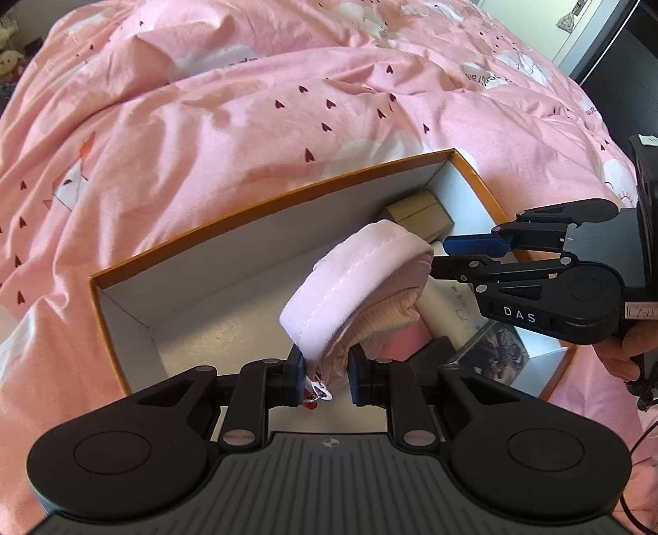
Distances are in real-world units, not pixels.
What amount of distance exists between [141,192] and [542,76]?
0.98 m

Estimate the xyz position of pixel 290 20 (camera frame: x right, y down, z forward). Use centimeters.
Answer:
(-6.3, -39.3, 35.1)

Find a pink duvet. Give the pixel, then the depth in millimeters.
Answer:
(230,124), 281 millimeters

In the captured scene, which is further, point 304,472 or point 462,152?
point 462,152

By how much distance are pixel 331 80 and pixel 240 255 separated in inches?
10.74

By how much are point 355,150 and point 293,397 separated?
0.27m

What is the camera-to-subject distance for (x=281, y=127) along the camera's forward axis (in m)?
0.29

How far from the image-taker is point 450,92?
1.107ft

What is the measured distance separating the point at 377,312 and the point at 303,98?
28.9 cm

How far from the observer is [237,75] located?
0.35 metres

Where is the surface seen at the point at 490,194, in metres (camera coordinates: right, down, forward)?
(0.136, -0.070, 0.231)

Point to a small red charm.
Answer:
(309, 401)

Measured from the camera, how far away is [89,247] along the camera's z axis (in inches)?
8.55

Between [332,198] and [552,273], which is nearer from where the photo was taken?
[552,273]

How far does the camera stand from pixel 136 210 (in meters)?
0.24

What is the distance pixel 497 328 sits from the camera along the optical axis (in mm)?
252

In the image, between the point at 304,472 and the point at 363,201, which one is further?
the point at 363,201

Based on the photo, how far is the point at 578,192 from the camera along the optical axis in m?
0.29

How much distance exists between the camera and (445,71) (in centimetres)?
44.2
